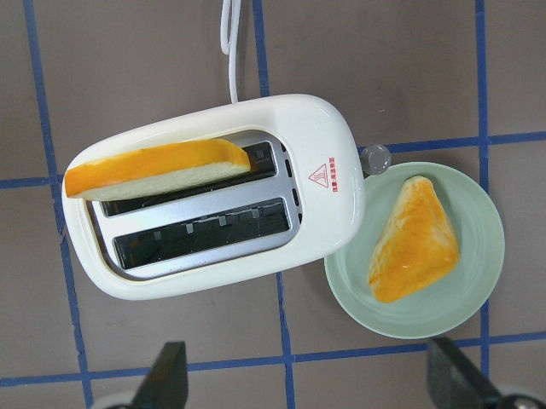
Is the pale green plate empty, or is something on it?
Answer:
Something is on it.
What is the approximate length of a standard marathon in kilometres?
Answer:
A standard marathon is approximately 42.2 kilometres long.
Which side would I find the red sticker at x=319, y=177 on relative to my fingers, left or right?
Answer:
right
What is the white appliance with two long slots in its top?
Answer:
A toaster.
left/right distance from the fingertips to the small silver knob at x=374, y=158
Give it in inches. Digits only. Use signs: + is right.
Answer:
2.6
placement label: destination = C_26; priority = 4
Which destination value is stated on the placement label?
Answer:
The stated destination value is C_26.
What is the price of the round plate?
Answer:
The price of the plate cannot be determined from the photo.
